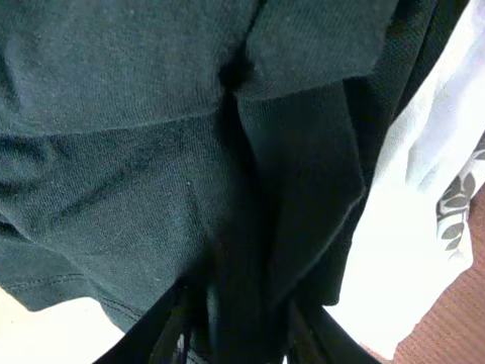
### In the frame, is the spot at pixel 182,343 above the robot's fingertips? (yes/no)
No.

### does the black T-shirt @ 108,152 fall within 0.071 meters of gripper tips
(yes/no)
yes

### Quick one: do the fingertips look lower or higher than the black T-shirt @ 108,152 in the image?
In the image, the fingertips appear lower than the black T-shirt @ 108,152.

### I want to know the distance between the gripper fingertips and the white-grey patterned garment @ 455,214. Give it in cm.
10.0 centimeters in a straight line.

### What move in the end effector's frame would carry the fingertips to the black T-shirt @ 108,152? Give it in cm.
You'd move 3.0 centimeters to the left, 4.3 centimeters up and 0.7 centimeters forward.

